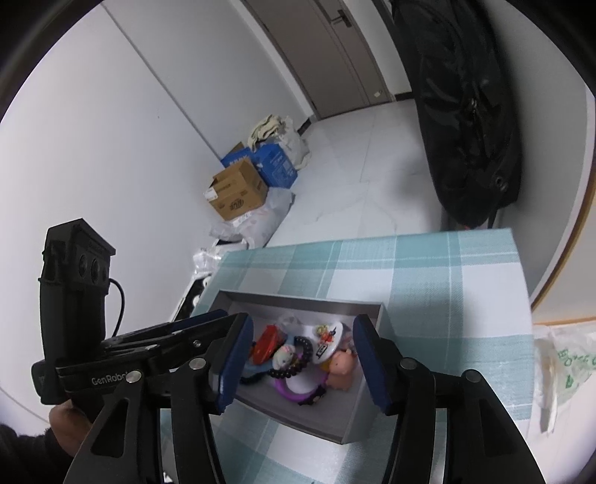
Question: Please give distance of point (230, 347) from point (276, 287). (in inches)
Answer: 8.4 inches or so.

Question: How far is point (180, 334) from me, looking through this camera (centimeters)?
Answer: Roughly 11.5 centimeters.

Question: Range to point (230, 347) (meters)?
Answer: That's 0.083 meters.

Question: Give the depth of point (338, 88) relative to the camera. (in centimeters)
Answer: Roughly 182.7 centimeters.

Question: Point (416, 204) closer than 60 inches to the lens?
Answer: Yes.

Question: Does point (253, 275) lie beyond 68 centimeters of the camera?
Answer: No.

